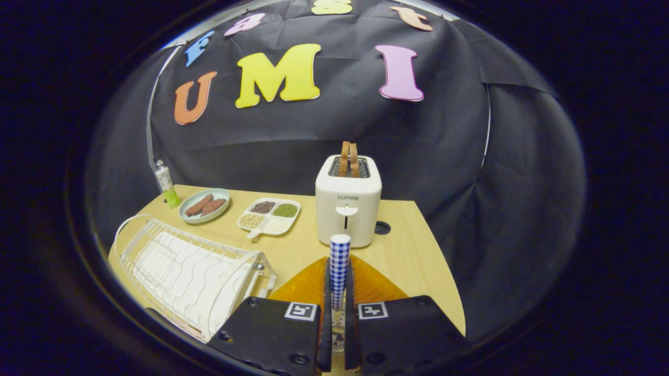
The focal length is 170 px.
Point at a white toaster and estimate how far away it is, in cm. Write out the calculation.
Pixel: (347, 195)
Edges: (316, 200), (379, 202)
Span in the image = √((379 - 316)² + (202 - 200)²) = 63 px
Real span ≈ 10.8 cm
Depth = focal length × real span / span in the image = 170 × 10.8 / 63 = 29.1 cm
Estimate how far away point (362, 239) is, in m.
0.32
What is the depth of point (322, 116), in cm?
51.6
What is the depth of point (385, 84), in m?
0.44
